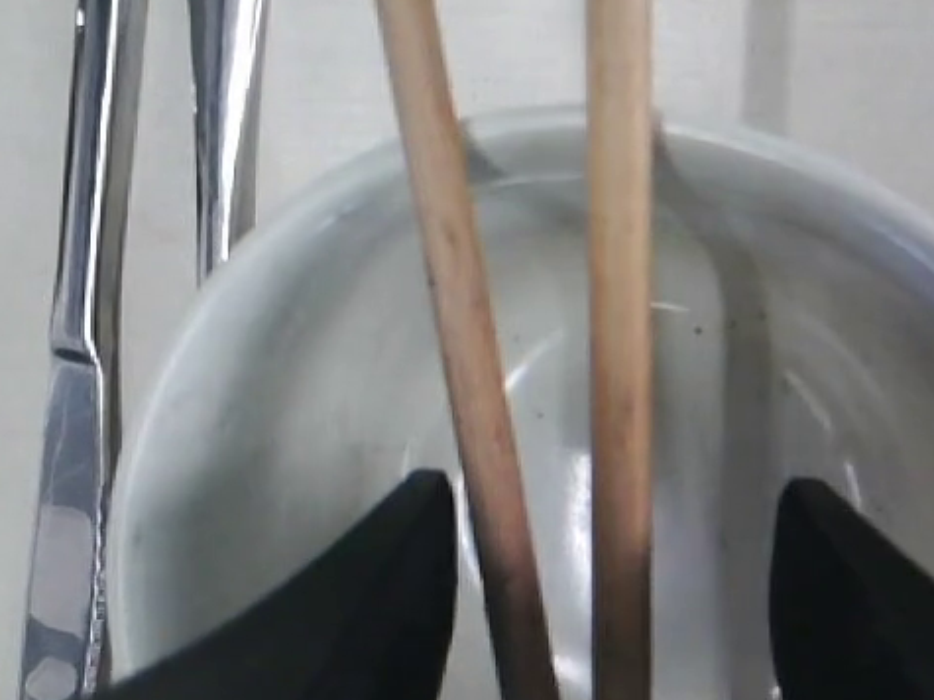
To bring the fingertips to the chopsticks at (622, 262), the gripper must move 0.2 cm to the right, 4.0 cm up and 0.2 cm forward.
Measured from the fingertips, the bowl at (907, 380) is 5.3 cm away.
